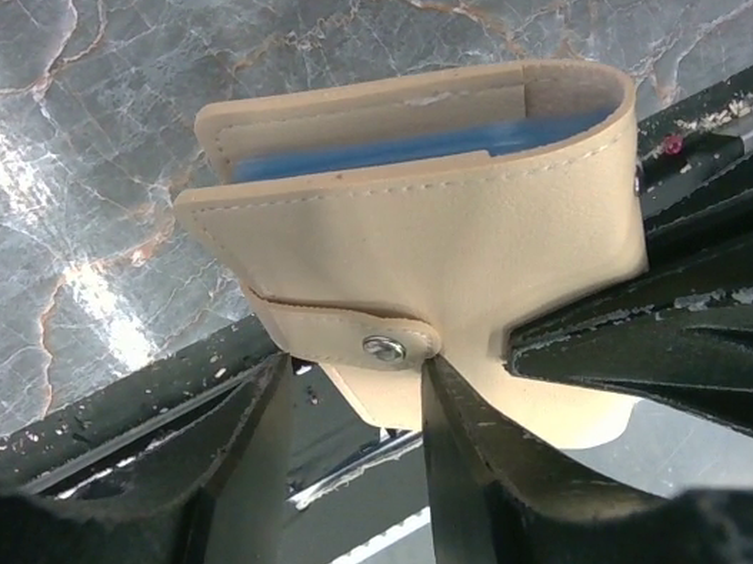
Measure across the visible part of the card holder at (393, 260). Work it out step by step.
Real size: about 7.3 cm
Opposite edges: (238, 275), (643, 247)
Size in pixels = sqrt((643 - 238)^2 + (275 - 247)^2) = 406 px
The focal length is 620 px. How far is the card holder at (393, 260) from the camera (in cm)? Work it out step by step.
Depth = focal length * real size / size in pixels = 620 * 7.3 / 406 = 11.1 cm
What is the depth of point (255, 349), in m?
0.28
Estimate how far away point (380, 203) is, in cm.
9.8
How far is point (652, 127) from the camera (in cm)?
29.6
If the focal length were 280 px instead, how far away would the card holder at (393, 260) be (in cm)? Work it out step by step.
Depth = focal length * real size / size in pixels = 280 * 7.3 / 406 = 5.0 cm
